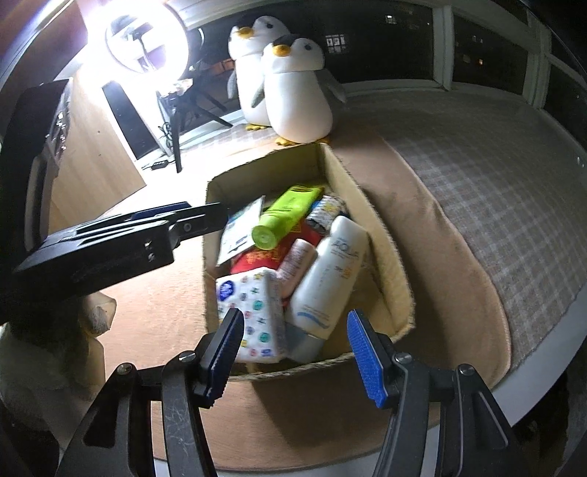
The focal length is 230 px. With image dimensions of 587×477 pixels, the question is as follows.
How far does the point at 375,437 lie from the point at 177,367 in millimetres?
198

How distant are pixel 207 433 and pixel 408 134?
0.57 metres

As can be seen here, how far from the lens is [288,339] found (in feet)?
0.60

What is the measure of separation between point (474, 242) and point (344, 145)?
0.27 m

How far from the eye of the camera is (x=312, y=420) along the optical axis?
0.17 meters

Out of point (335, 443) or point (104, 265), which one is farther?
point (335, 443)

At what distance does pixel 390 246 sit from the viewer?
18.6 cm

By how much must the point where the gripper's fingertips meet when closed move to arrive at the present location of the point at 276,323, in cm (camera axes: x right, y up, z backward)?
(-1.5, -1.7, -4.0)

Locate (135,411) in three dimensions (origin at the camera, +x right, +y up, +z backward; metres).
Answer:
(-0.051, -0.051, -0.045)

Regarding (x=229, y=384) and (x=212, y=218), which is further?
(x=229, y=384)

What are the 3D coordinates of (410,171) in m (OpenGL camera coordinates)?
(0.181, 0.130, -0.305)

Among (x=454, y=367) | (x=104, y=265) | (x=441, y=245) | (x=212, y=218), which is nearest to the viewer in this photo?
(x=104, y=265)

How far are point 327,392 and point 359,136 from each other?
1.358ft

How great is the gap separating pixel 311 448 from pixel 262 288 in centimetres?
16.6

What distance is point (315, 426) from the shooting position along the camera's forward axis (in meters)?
0.17

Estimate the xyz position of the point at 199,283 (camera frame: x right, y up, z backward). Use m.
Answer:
(-0.128, -0.039, -0.283)

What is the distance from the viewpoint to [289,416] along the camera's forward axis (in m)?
0.18

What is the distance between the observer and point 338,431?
163 mm

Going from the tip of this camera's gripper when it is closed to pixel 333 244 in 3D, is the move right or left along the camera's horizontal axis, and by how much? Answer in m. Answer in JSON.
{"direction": "right", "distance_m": 0.035}

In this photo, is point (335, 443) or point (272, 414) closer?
point (335, 443)

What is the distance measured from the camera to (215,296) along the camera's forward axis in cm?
20.8

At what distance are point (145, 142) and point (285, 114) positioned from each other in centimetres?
48.9

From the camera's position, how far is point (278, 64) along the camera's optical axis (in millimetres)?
261

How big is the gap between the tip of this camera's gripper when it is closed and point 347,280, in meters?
0.09

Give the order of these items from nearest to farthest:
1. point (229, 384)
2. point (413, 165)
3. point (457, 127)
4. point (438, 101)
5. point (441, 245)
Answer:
point (229, 384), point (441, 245), point (413, 165), point (457, 127), point (438, 101)

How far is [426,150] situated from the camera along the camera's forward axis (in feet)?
1.08

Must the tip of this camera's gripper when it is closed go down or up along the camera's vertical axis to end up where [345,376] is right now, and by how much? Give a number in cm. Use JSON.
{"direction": "down", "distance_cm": 8.1}
